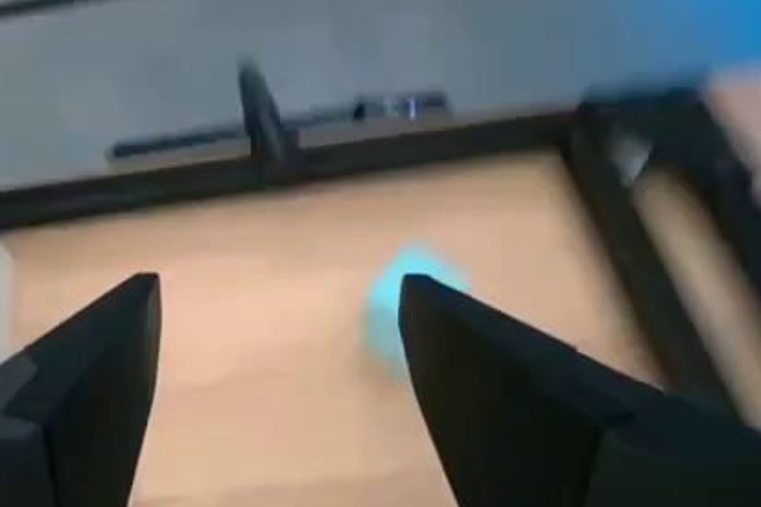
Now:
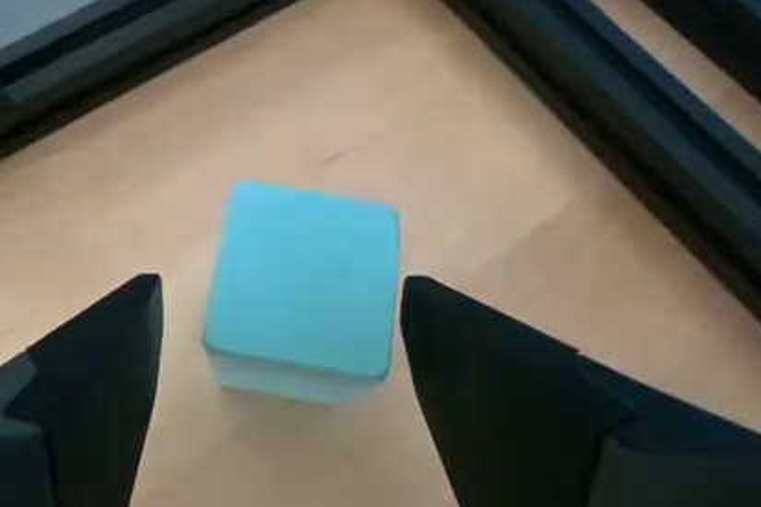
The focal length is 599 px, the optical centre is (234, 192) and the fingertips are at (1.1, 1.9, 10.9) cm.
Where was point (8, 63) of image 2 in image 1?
[313, 149]
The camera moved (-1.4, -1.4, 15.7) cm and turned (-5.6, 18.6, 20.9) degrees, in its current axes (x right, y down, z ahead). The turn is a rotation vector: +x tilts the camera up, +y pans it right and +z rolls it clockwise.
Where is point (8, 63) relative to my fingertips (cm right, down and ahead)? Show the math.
In image 1: (313, 149)
Lens distortion: small
Without the rotation = (313, 149) rotated by (5.6, -18.6, -20.9) degrees = (88, 99)
Disparity in x = 88 − 8 = 80 px
Pixels from centre = 88 − 234 = -146 px
Depth = (focal length × move right − pixels from centre × move ahead) ÷ disparity = (599 × (-1.4) − (-146) × 15.7) ÷ 80 = (-838.6 − (-2292.2)) ÷ 80 = 1453.6 ÷ 80 = 18.2 cm
Right of the camera = (x − centre x) × depth ÷ focal length = (8 − 234) × 18.2 ÷ 599 = -6.9 cm
Down from the camera = (y − centre y) × depth ÷ focal length = (63 − 192) × 18.2 ÷ 599 = -3.9 cm
Offset = (right, down, depth) − fingertips = (-6.9, -3.9, 18.2) − (1.1, 1.9, 10.9) = (-8.0, -5.8, 7.3) cm
Would closing now pinch that exact spot? no
